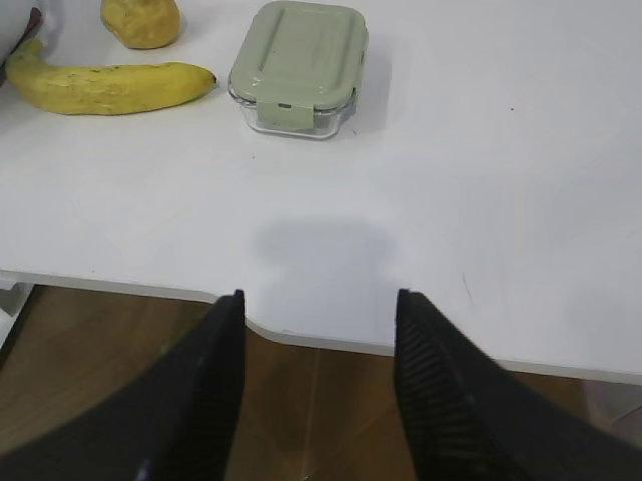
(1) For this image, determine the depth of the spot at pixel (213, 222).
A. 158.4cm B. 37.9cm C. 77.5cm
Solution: B
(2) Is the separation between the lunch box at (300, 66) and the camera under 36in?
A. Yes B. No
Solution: A
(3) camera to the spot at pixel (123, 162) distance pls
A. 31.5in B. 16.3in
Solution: B
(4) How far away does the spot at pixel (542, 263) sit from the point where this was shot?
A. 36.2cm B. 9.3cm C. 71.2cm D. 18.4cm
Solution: A
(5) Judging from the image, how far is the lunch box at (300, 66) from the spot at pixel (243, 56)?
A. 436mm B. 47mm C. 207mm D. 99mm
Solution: B
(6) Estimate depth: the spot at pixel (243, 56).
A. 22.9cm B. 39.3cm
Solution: B
